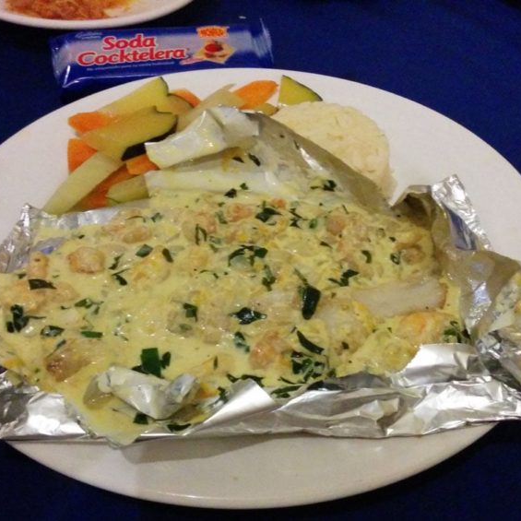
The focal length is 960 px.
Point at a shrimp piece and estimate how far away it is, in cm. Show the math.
Pixel: (423, 326)
Endpoints: (395, 332), (453, 319)
Apparent size = √((453 - 395)² + (332 - 319)²) = 59 px
True size ≈ 2.6 cm
Depth = focal length · true size / apparent size = 960 · 2.6 / 59 = 42.3 cm
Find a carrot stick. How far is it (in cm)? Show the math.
Pixel: (103, 189)
Endpoints: (79, 208), (127, 169)
Apparent size = √((127 - 79)² + (208 - 169)²) = 62 px
True size ≈ 3.3 cm
Depth = focal length · true size / apparent size = 960 · 3.3 / 62 = 51.1 cm
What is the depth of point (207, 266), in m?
0.446
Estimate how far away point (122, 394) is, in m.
0.382
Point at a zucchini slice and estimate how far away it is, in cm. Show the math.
Pixel: (131, 133)
Endpoints: (90, 146), (176, 118)
Apparent size = √((176 - 90)² + (146 - 118)²) = 90 px
True size ≈ 4.9 cm
Depth = focal length · true size / apparent size = 960 · 4.9 / 90 = 52.3 cm
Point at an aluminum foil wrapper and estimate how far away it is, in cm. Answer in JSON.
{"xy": [329, 401], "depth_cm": 38.3}
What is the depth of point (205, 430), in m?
0.377
